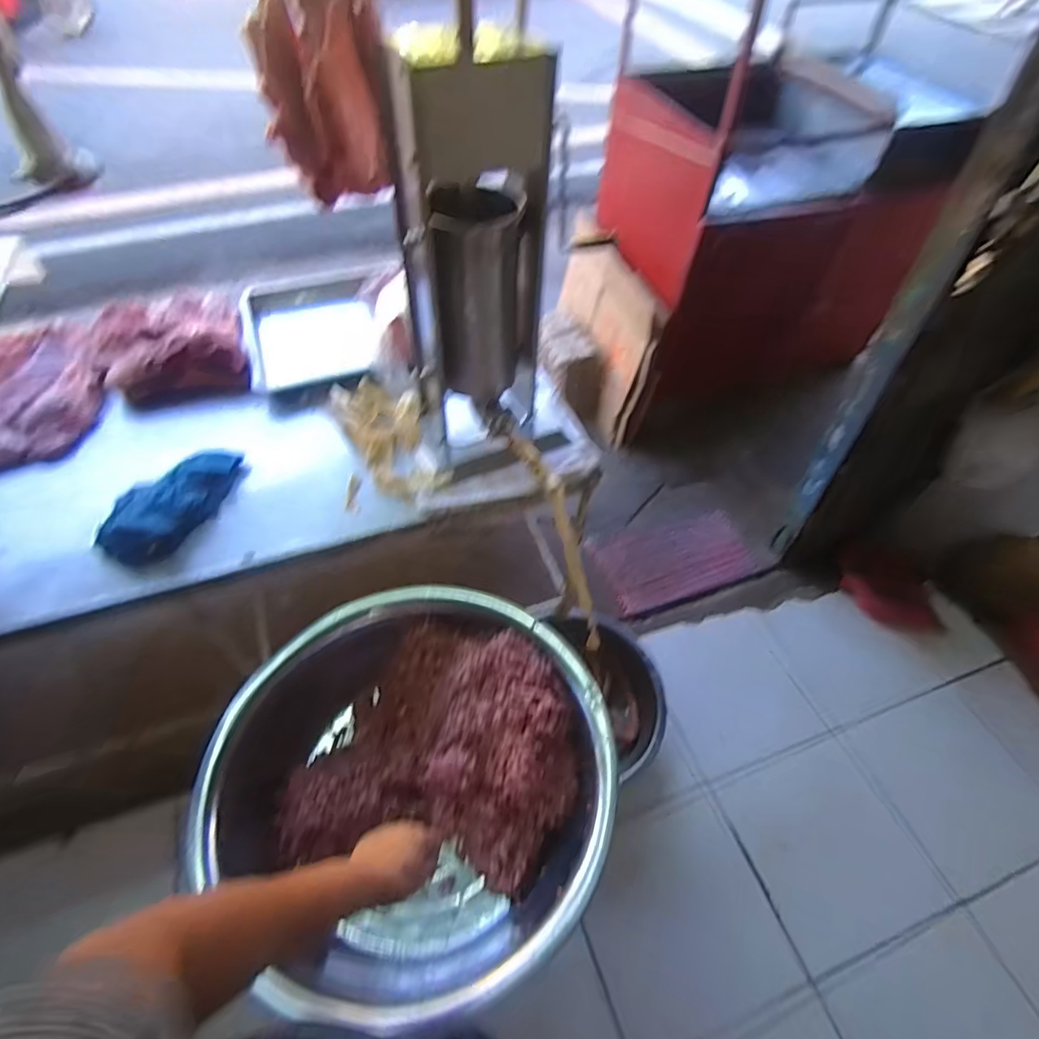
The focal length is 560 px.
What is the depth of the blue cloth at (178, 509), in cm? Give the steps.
Endpoints: (111, 560), (235, 452)
True span ≈ 29.0 cm
Span in the image = √((235 - 111)² + (560 - 452)²) = 164 px
Depth = focal length × true span / span in the image = 560 × 29.0 / 164 = 99.0 cm
